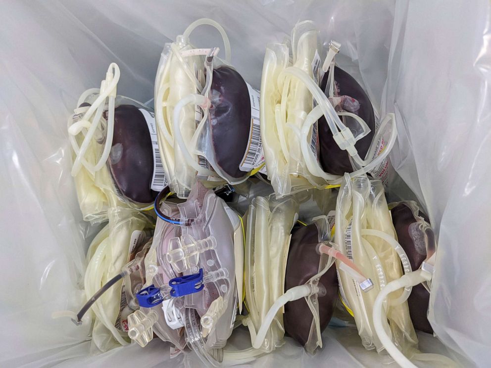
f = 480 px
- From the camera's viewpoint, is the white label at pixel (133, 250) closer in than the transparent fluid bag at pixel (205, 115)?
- No
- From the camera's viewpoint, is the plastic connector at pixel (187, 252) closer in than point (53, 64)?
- Yes
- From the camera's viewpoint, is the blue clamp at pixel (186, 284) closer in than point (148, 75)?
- Yes
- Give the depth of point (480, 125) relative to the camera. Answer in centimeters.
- Depth: 36.1 centimeters.
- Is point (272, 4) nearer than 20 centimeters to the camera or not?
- No
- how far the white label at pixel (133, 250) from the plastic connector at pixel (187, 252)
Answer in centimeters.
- Looks like 10.5 centimeters.
